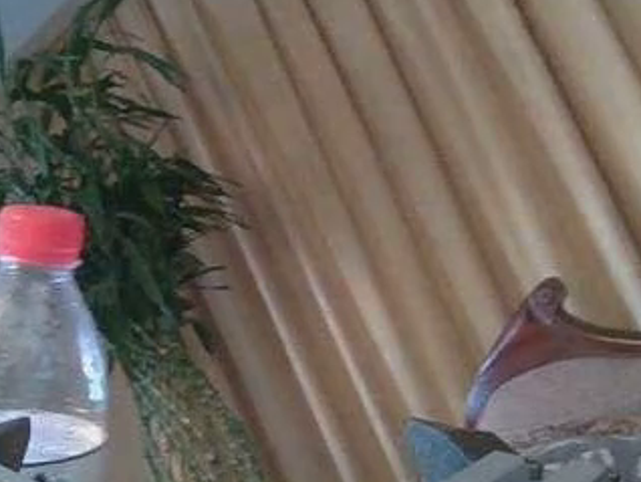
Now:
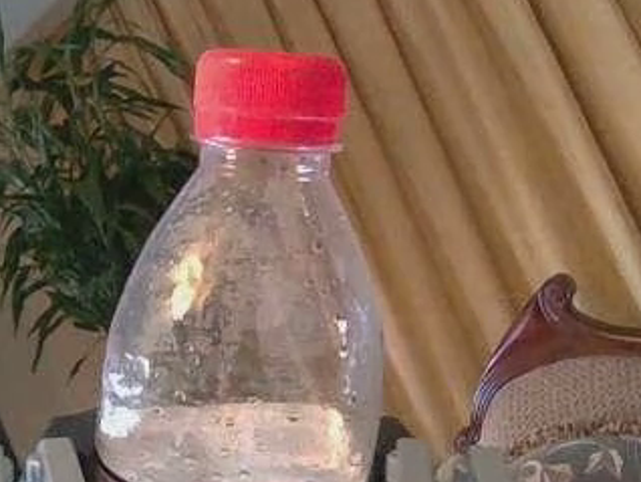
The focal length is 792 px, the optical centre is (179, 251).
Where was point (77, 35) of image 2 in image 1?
[76, 46]
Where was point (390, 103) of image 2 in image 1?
[384, 112]
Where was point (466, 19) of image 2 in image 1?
[458, 29]
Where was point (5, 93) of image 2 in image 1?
[5, 104]
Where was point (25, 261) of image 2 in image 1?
hidden
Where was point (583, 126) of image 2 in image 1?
[573, 133]
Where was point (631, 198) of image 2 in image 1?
[621, 204]
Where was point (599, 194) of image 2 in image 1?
[590, 200]
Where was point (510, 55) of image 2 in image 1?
[502, 64]
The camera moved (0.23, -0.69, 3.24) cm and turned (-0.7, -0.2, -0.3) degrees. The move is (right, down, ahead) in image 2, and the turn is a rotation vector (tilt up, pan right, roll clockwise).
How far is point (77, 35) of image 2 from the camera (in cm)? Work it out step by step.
Match in image 1: (76, 46)
Lens distortion: small
With the camera's turn undone = (76, 46) rotated by (0.7, 0.2, 0.3) degrees = (80, 35)
Shift in x = 80 - 77 = 3 px, too small to triangulate
Estimated depth ≈ 212.9 cm
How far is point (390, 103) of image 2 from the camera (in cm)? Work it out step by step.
Match in image 1: (384, 112)
Lens distortion: small
With the camera's turn undone = (384, 112) rotated by (0.7, 0.2, 0.3) degrees = (388, 103)
Shift in x = 388 - 390 = -2 px, too small to triangulate
Estimated depth ≈ 228.0 cm
